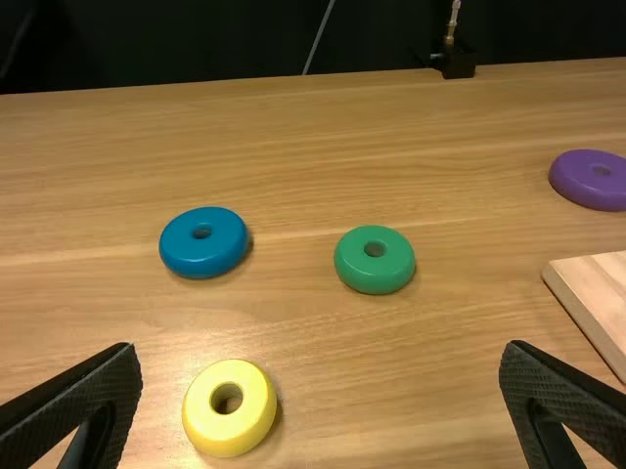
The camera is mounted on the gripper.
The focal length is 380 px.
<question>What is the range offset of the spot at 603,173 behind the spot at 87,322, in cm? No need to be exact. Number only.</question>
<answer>9</answer>
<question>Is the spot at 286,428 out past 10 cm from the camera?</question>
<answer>Yes</answer>
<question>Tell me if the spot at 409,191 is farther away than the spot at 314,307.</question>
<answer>Yes</answer>
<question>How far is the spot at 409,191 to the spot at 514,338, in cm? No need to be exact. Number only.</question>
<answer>16</answer>
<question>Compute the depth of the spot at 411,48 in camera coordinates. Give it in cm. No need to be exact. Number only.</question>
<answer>61</answer>
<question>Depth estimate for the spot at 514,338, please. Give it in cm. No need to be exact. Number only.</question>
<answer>24</answer>
